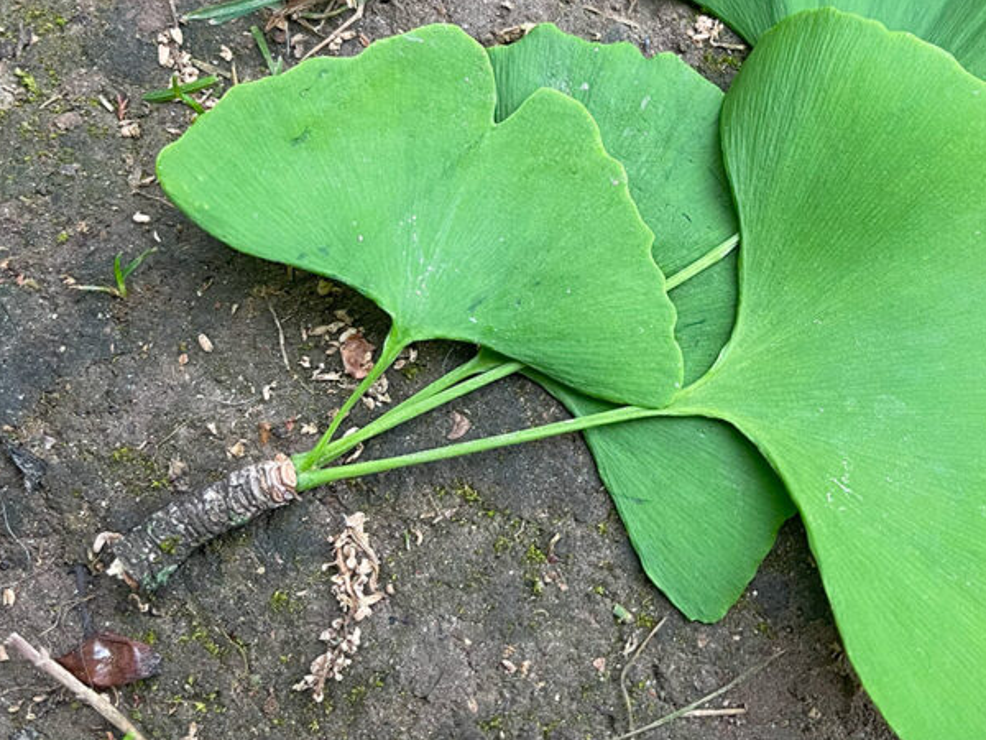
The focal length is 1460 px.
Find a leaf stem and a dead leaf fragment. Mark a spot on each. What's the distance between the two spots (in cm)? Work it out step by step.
Leaf stem: at (469, 448), depth ≈ 15.6 cm
Dead leaf fragment: at (112, 660), depth ≈ 15.4 cm
Gap across the image ≈ 4.3 cm
Depth gap = 15.6 - 15.4 = 0.2 cm
Total distance = √(gap across the image² + depth gap²) = √(4.3² + 0.2²) = 4.3 cm
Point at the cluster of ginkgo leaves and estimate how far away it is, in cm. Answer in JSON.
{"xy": [819, 296], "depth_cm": 15.8}
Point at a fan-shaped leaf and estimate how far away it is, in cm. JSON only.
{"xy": [921, 375], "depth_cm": 15.6}
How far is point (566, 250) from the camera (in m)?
0.155
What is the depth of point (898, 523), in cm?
15.4
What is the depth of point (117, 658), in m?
0.155
